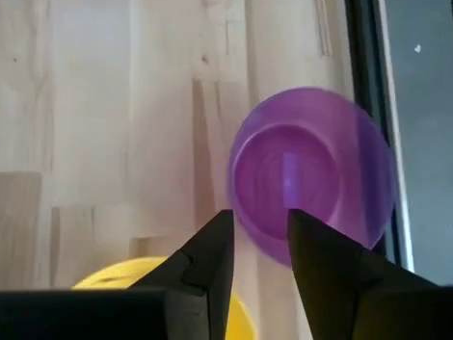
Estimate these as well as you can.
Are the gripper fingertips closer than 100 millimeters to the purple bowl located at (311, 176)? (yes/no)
No.
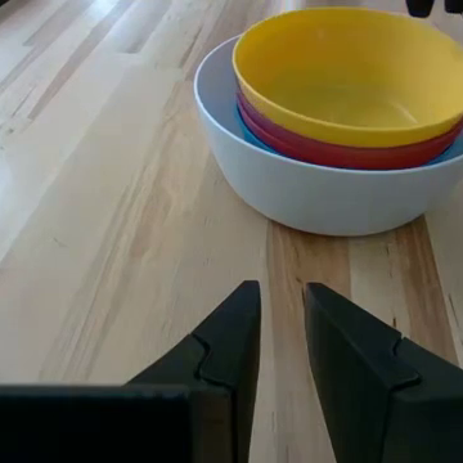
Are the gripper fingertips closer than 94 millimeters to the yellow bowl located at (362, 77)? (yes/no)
No.
